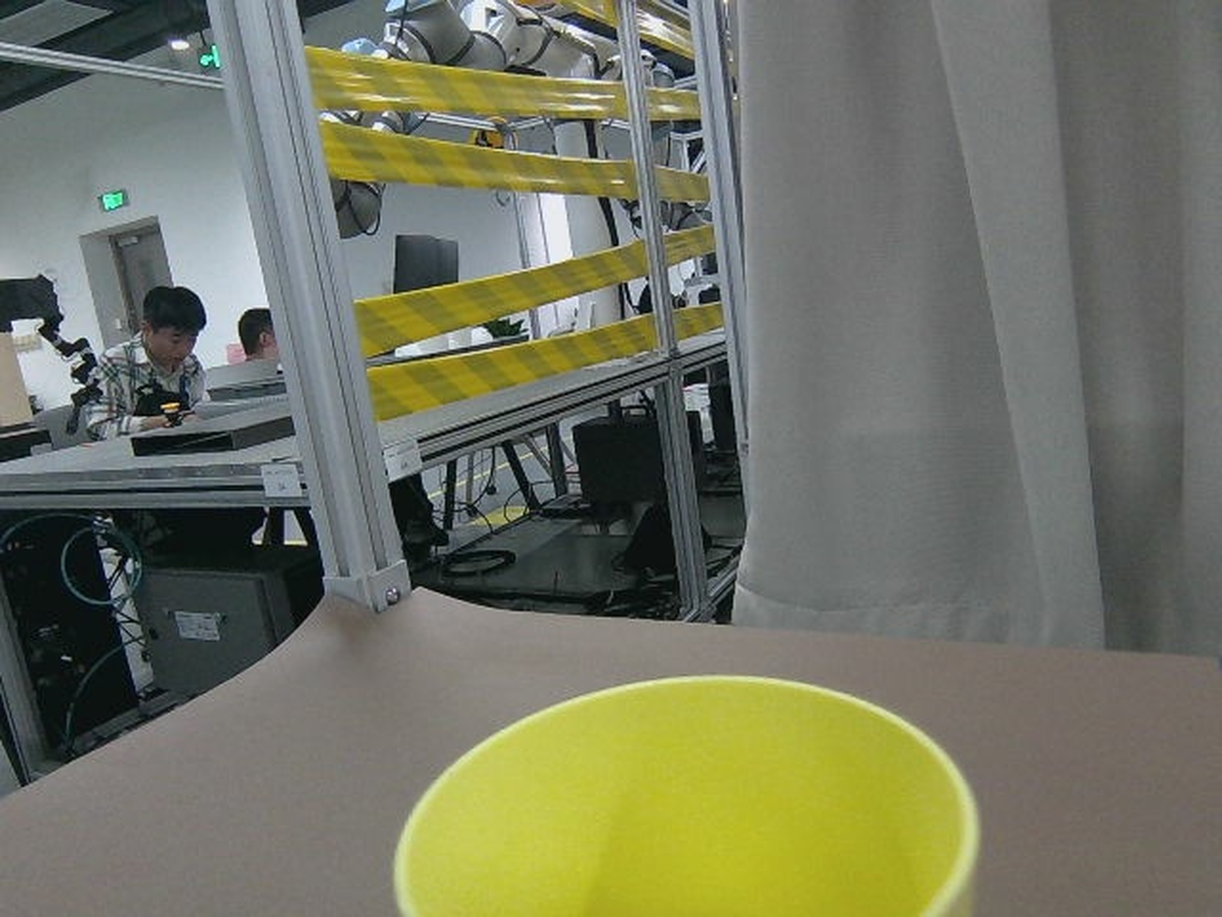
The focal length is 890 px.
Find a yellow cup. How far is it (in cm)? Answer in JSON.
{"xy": [676, 797], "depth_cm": 16.0}
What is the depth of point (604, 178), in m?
2.085
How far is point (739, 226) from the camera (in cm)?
97.3
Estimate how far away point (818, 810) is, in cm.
15.1
